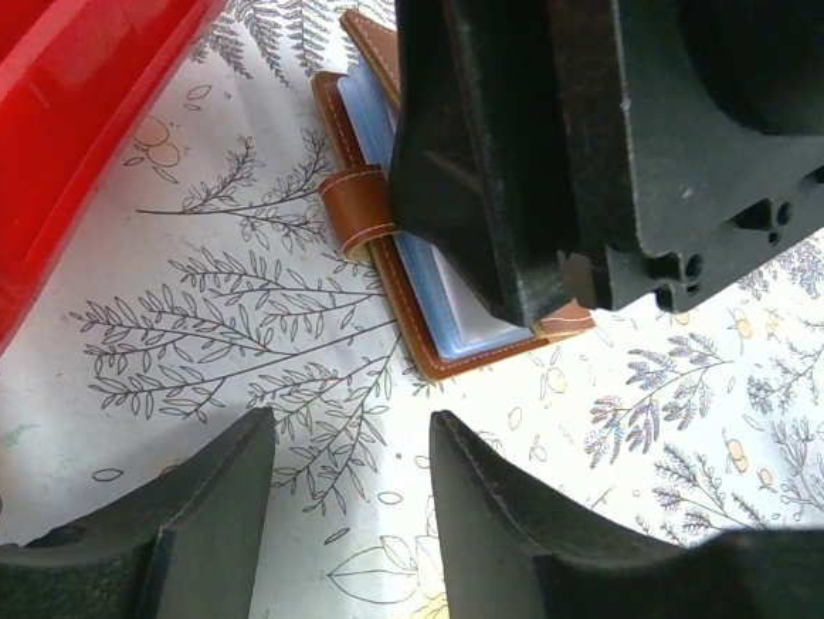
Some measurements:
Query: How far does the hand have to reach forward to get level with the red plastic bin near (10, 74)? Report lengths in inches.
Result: 0.8 in
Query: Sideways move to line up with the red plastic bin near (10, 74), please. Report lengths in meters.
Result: left: 0.058 m
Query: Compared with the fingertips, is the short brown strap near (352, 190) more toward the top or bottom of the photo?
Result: top
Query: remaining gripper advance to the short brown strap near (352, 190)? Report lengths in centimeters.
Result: 6.1 cm
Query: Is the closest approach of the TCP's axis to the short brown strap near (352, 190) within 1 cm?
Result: no
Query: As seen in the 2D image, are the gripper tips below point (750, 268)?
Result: yes
